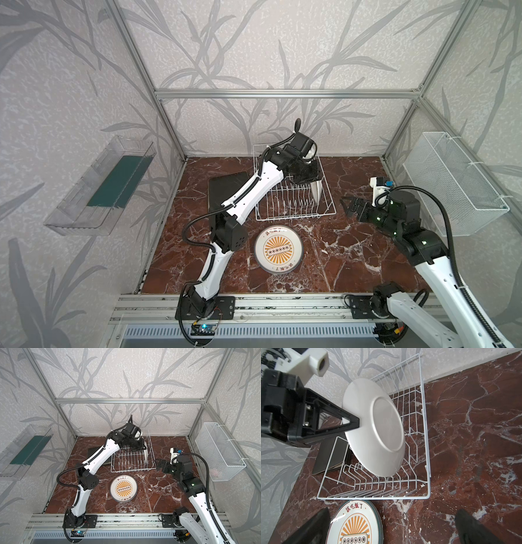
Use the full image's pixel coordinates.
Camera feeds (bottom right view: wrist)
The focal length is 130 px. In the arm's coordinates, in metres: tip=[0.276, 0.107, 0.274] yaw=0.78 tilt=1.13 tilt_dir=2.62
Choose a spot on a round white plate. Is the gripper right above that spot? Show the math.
Round white plate: at (377, 425)
Where the gripper would land: (448, 526)
Gap right in the image ≈ -0.054 m
Gap up in the image ≈ 0.140 m
Image right, in the arm's axes = (cos(yaw), sin(yaw)) = (cos(0.78), sin(0.78)) = (0.711, 0.703)
Image up, in the arm's axes = (-sin(yaw), cos(yaw)) = (-0.703, 0.711)
Move = gap right × image right + gap up × image up = -0.054 × (0.711, 0.703) + 0.140 × (-0.703, 0.711) = (-0.137, 0.062) m
Goal = tip + move = (0.276, 0.107) + (-0.137, 0.062) = (0.139, 0.169) m
Length of the move = √((-0.137)² + 0.062²) = 0.150 m
Lined up (within 0.02 m)? 0.150 ≥ 0.02, so no
